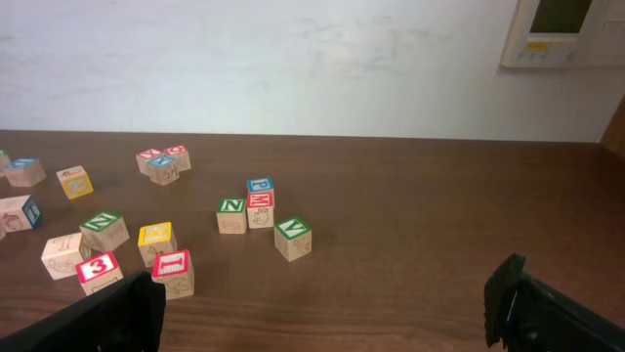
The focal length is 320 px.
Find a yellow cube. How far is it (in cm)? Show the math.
Position in the image: (74, 180)
Edges: (70, 168), (80, 196)
Apparent size = √((80 − 70)² + (196 − 168)²) = 30 px
True size ≈ 4.0 cm
Distance from the camera = focal length × true size ÷ apparent size = 320 × 4.0 ÷ 30 = 42.7 cm
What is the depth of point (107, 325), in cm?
7.0
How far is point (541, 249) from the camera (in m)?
0.357
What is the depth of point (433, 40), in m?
0.538
